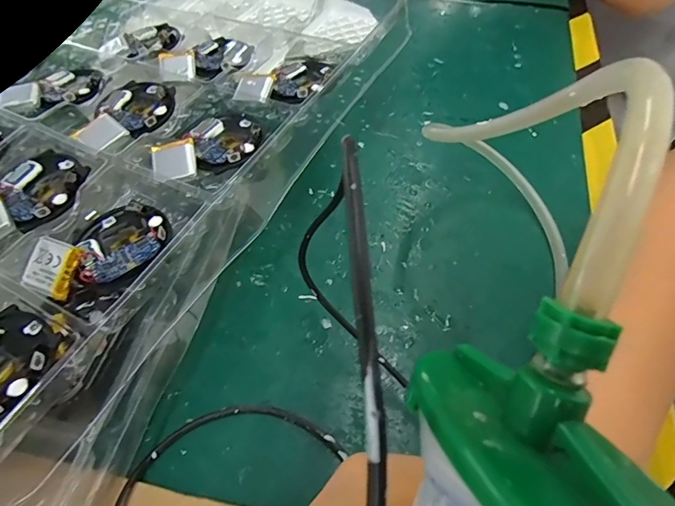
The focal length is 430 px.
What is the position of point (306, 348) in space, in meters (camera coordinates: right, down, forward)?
(-0.015, 0.047, 0.209)

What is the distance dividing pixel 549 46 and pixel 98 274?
376mm

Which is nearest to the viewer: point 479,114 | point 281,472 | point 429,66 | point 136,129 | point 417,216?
point 281,472

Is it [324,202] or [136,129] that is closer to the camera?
[136,129]

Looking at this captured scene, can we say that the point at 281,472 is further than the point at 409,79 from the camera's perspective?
No

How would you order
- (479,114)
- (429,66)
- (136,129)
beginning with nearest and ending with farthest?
(136,129) < (479,114) < (429,66)

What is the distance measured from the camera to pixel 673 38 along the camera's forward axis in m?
0.510

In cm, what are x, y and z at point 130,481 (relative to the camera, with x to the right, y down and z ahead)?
(-8.3, 9.2, 17.1)

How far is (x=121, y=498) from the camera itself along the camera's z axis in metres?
0.165

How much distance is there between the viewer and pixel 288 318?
0.218 metres

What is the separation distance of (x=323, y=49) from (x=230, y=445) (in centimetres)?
24.6

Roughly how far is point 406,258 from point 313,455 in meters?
0.112

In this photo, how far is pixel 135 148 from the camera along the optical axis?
22.2 centimetres

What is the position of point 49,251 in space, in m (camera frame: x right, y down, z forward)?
(-0.117, -0.001, 0.174)

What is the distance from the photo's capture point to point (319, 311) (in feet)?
0.722

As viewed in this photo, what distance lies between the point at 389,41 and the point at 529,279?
0.635 feet

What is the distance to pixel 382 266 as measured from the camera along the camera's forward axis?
235 millimetres

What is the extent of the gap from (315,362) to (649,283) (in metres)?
0.153

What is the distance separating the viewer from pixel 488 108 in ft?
1.023

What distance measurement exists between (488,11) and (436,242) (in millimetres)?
268

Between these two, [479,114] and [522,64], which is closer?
[479,114]

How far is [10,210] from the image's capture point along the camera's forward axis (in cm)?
19.6

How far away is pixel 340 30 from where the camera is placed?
302 millimetres
